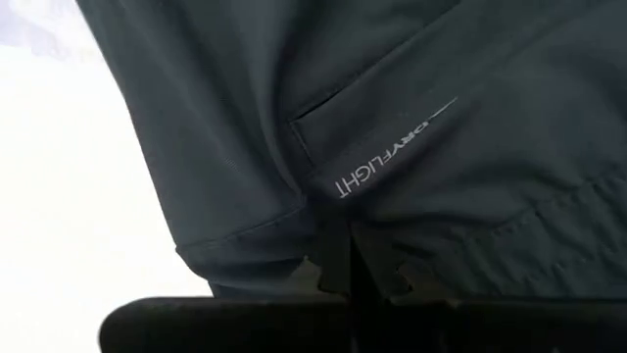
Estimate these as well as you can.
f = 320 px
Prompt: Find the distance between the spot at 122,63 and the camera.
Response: I'd say 4.9 inches.

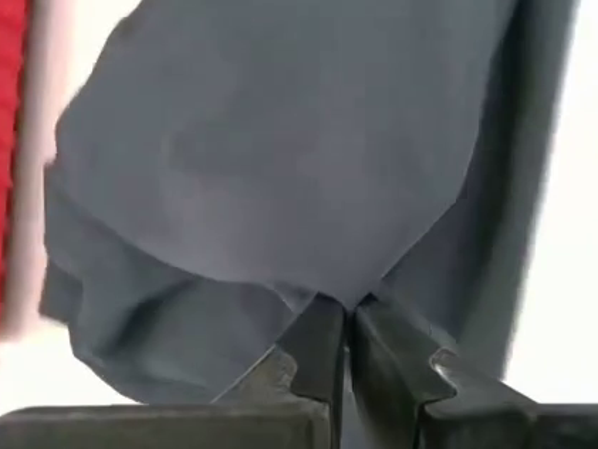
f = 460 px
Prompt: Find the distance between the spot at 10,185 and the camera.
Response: I'd say 14.3 inches.

